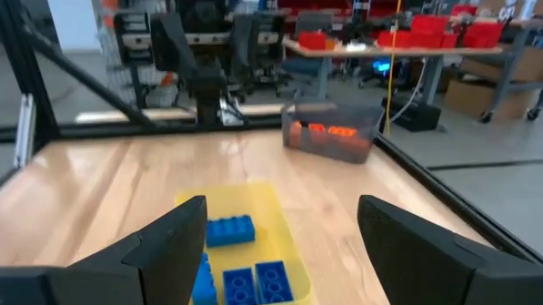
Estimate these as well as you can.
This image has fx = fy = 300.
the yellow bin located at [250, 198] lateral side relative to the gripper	left
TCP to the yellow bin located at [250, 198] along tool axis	0.253 m
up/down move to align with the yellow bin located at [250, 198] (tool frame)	down by 0.135 m
